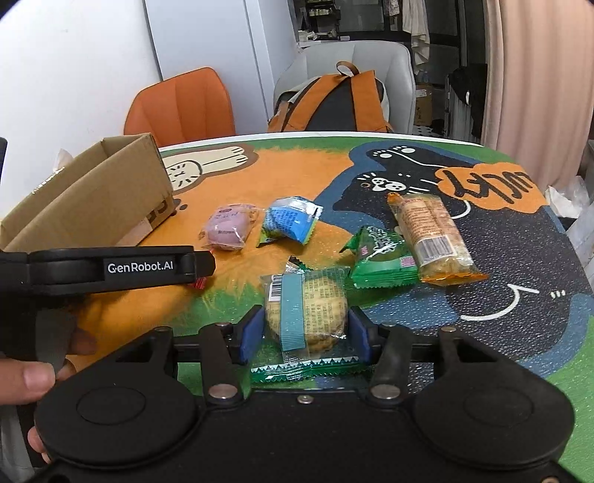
Camera-wise, the blue-green pack near (x=288, y=221) or the green pack near (x=379, y=258), which is closer? The green pack.
Find the real distance, not the image one, between the long orange-ended biscuit pack near (x=431, y=238) and the green pack near (x=379, y=258). (in mm) 49 millimetres.
please estimate depth for the backpack near (x=334, y=100)
(in mm) 664 millimetres.
From the camera, how far is the spot at pixel (x=272, y=269), in mm? 216 millimetres.
the camera and the long orange-ended biscuit pack near (x=431, y=238) more than 400 millimetres apart? No.
